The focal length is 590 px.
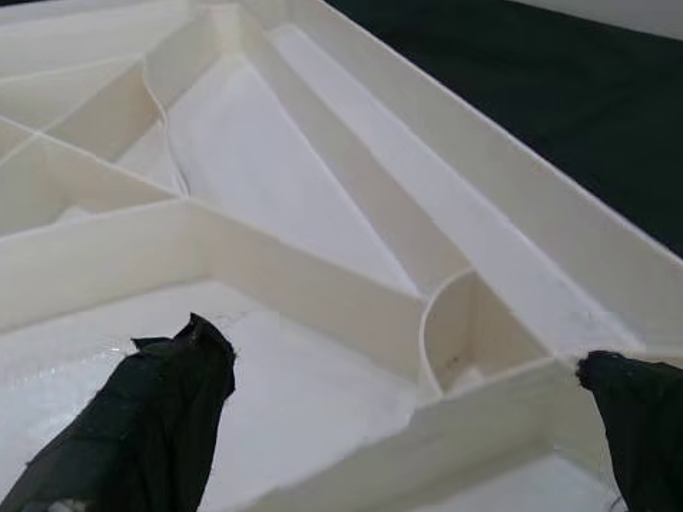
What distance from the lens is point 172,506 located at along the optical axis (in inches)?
2.97

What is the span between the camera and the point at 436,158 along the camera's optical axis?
10.77 inches

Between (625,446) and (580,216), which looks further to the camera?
(580,216)

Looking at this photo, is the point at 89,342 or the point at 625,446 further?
the point at 89,342

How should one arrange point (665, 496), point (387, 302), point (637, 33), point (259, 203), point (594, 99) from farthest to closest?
point (637, 33)
point (594, 99)
point (259, 203)
point (387, 302)
point (665, 496)

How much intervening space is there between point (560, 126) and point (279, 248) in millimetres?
201

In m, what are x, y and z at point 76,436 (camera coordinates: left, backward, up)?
(0.030, -0.066, -0.020)

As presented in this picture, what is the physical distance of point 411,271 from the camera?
0.720 feet

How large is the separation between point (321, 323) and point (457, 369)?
0.047 m

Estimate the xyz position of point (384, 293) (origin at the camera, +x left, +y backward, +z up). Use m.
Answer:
(-0.013, -0.173, -0.012)

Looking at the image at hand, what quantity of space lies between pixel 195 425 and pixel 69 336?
0.136 meters

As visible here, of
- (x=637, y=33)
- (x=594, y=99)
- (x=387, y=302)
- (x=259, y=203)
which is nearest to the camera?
(x=387, y=302)

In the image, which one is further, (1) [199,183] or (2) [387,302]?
(1) [199,183]

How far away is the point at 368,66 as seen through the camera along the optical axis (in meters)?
0.343

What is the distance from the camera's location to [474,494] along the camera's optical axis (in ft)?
0.473

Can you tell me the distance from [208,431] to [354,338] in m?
0.097

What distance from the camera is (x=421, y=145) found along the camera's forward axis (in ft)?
0.932

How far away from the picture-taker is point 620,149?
0.296 metres

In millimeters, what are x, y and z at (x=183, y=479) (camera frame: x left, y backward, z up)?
(22, -80, -31)

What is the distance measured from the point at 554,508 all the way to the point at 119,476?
0.116 m

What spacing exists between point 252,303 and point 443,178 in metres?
0.105

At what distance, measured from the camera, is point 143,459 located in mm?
68

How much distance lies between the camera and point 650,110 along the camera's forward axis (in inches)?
13.00
